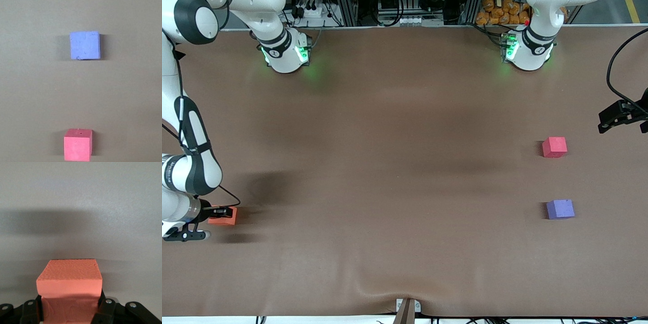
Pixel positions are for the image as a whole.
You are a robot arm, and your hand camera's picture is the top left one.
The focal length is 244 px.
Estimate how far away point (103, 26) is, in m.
0.578
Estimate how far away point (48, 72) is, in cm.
59.8
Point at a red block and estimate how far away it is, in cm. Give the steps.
Pixel: (78, 145)
Edges: (78, 129), (78, 161)
Apparent size = 161 - 129 = 32 px
Actual size ≈ 7.8 cm
Distance = focal length * actual size / apparent size = 244 * 7.8 / 32 = 59.5 cm
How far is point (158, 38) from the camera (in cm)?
57.9
